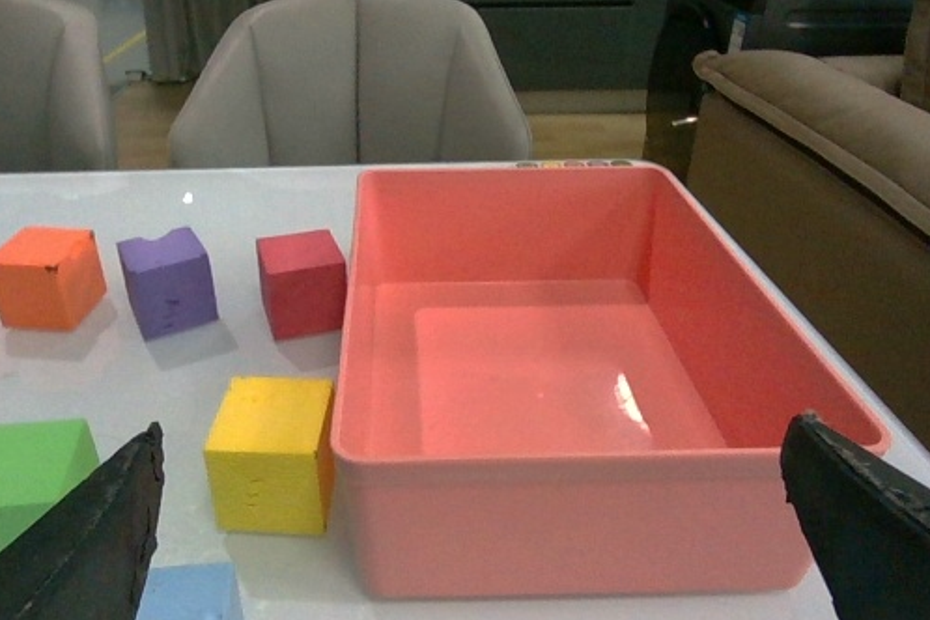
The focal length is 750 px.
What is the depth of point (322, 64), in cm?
104.3
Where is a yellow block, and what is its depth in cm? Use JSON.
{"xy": [269, 460], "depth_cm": 38.2}
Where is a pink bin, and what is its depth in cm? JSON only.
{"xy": [576, 381], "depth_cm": 52.7}
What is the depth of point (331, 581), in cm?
38.6
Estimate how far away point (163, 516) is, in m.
0.427
